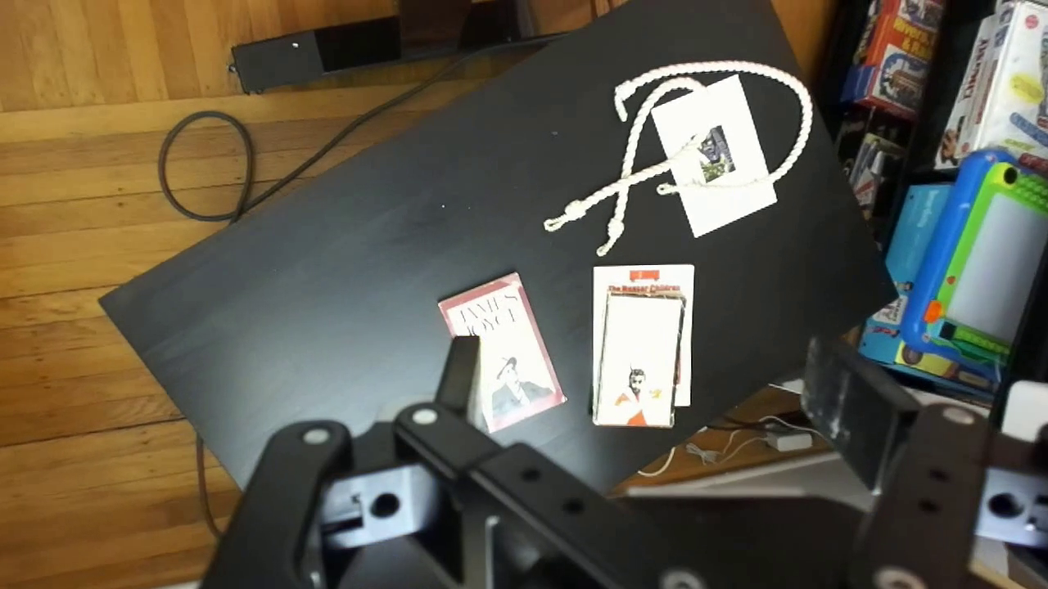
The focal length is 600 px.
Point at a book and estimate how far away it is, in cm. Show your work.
Location: (514, 391)
Opposite edges: (473, 288), (522, 418)
Size in the image = √((522 - 473)² + (418 - 288)²) = 139 px
Physical size ≈ 18.5 cm
Distance = focal length · physical size / size in the image = 600 · 18.5 / 139 = 79.9 cm
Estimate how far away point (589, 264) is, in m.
0.784
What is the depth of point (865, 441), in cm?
13.1
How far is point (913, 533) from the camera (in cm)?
7.7
